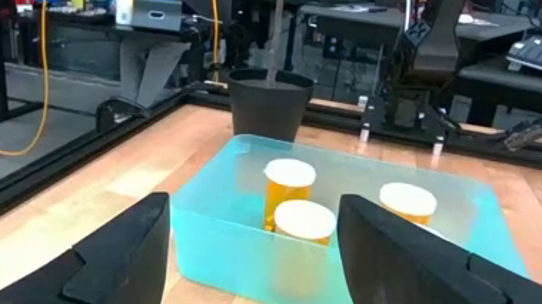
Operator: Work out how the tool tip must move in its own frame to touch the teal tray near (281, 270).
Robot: 3.8 cm right, 14.8 cm down and 18.3 cm forward
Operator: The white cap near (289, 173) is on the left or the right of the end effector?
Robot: right
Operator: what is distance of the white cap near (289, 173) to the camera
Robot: 42.4 cm
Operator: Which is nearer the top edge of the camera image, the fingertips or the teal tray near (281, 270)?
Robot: the fingertips
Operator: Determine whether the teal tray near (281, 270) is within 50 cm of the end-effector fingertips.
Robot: yes
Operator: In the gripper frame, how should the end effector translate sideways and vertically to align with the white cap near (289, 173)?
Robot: 5.9 cm right and 12.0 cm down
